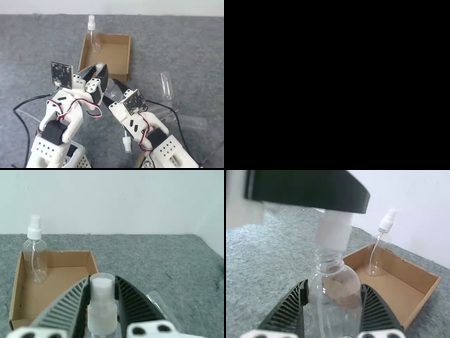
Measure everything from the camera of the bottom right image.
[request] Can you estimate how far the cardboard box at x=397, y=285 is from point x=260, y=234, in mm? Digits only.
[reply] 335
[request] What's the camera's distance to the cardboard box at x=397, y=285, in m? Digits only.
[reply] 0.309
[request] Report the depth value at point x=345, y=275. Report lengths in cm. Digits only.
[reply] 11.2
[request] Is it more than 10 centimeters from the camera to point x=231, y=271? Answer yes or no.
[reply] Yes.
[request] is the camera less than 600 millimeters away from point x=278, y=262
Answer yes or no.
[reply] Yes.
